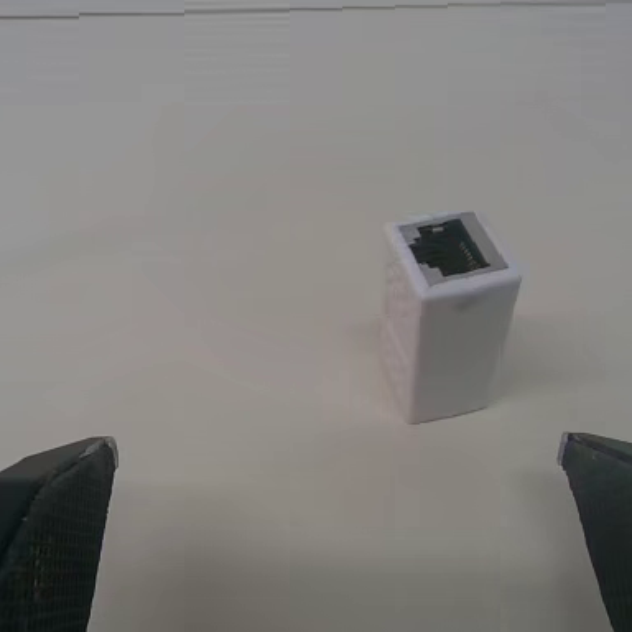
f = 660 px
(1) Camera-to-coupler range?
Solution: 110 mm
(2) Tell me how long the coupler is, end to end.
Solution: 39 mm
